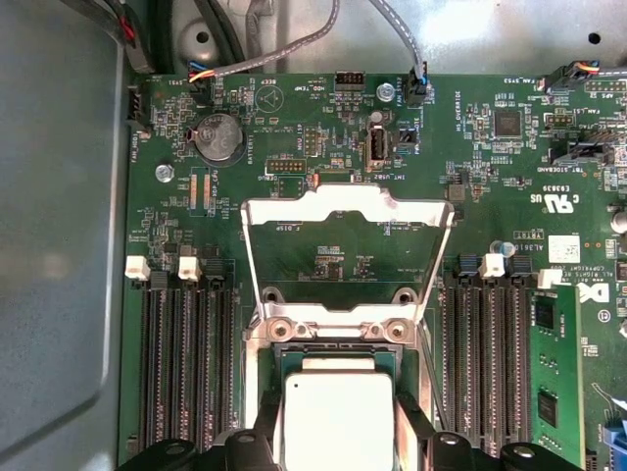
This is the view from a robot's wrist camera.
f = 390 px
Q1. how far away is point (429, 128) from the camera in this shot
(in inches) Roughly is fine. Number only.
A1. 6

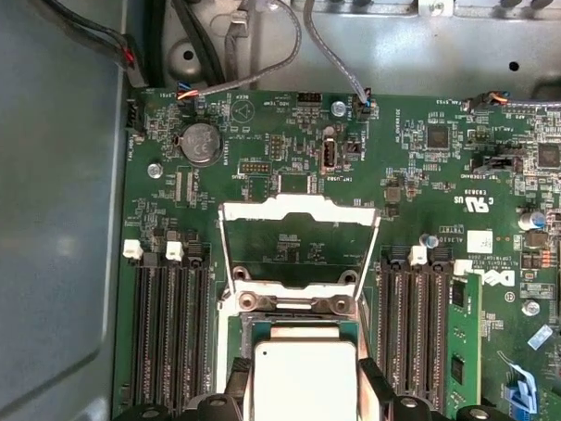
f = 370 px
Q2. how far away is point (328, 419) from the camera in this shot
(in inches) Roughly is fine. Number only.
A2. 5

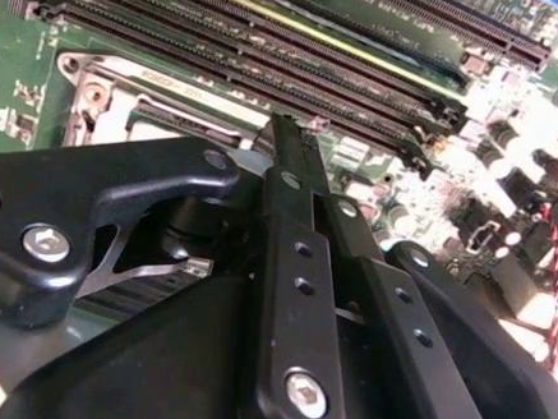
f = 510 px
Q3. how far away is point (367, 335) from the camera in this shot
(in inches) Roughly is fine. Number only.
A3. 4

